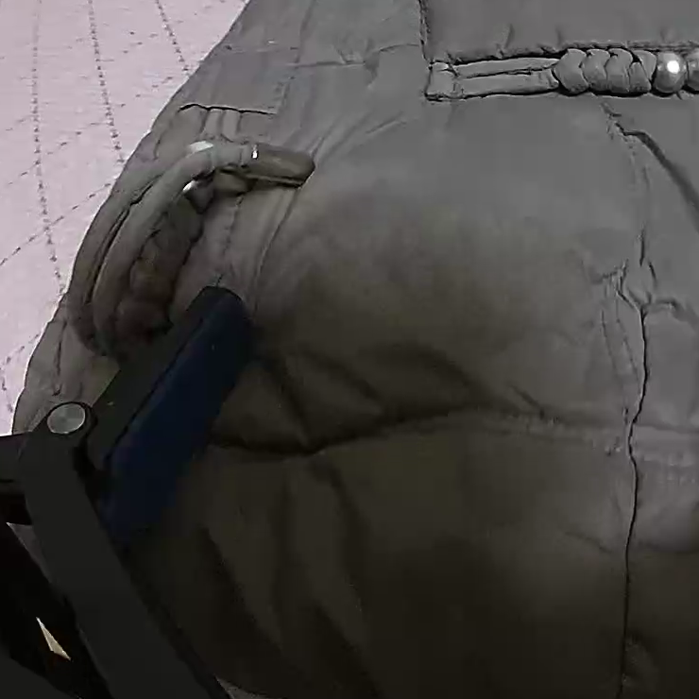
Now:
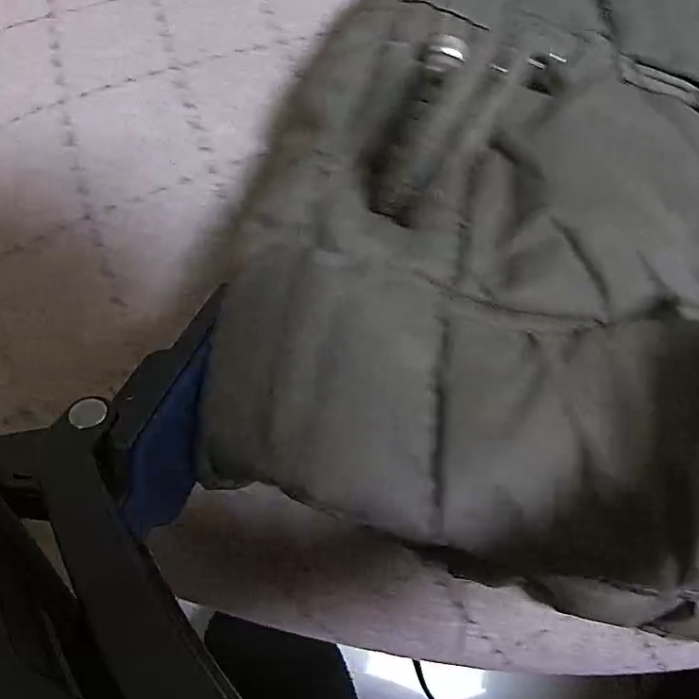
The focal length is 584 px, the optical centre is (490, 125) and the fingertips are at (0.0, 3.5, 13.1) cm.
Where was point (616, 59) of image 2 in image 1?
[426, 73]
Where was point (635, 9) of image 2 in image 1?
out of view
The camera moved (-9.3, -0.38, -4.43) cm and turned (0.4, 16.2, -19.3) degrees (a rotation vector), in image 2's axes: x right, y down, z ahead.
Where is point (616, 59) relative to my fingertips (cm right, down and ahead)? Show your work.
Same point in image 1: (426, 73)
Lens distortion: small
With the camera's turn undone = (426, 73) rotated by (-0.4, -16.2, 19.3) degrees = (275, 25)
Shift in x = 275 - 616 = -341 px
Pixels from centre = 275 - 490 = -215 px
Depth = (focal length * move right - pixels from centre * move ahead) / shift = (584 * (-9.3) - (-215) * (-4.43)) / (-341) = (-5431.2 - 952.45) / (-341) = -6383.65 / (-341) = 18.7 cm
Right of the camera = (x - centre x) * depth / focal length = (616 - 490) * 18.7 / 584 = 4.0 cm
Down from the camera = (y - centre y) * depth / focal length = (59 - 125) * 18.7 / 584 = -2.1 cm
Offset = (right, down, depth) - fingertips = (4.0, -2.1, 18.7) - (0.0, 3.5, 13.1) = (4.0, -5.6, 5.6) cm
Between the fingers? no
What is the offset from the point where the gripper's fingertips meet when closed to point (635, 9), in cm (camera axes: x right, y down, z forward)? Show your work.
Same point in image 1: out of view, so can't triangulate
Depth by eye: about 20.8 cm
Right of the camera: about 5.3 cm
Down from the camera: about -4.3 cm
Offset = (right, down, depth) - fingertips = (5.3, -4.3, 20.8) - (0.0, 3.5, 13.1) = (5.3, -7.8, 7.7) cm
Between the fingers? no
